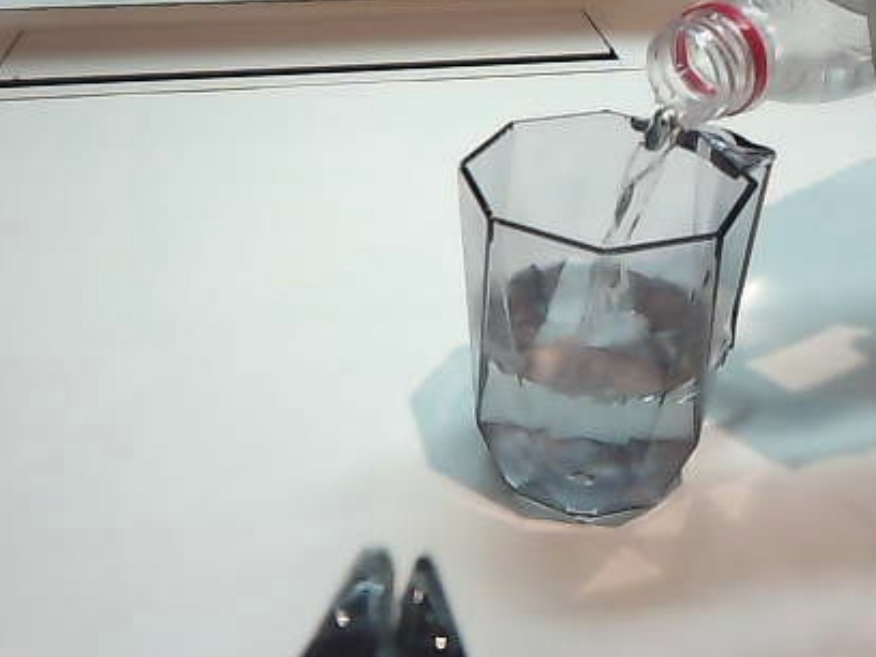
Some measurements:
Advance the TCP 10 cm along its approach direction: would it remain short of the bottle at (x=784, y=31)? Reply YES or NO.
YES
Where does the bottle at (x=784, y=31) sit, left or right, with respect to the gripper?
right
